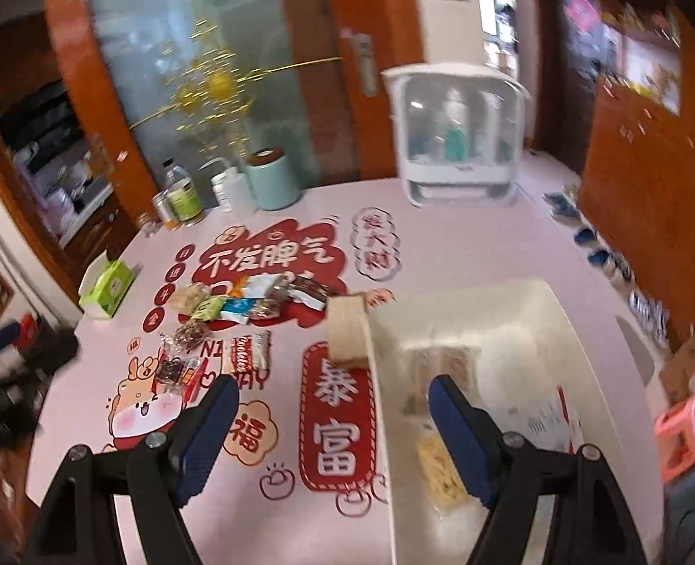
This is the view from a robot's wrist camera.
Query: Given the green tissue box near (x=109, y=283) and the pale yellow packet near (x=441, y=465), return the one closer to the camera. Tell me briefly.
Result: Looks like the pale yellow packet.
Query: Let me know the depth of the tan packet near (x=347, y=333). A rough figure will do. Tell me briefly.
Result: About 42 cm.
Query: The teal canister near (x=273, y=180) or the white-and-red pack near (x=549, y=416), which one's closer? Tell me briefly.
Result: Closer: the white-and-red pack
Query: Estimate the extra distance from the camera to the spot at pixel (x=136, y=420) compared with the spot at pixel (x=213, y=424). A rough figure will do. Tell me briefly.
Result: It's 27 cm deeper.
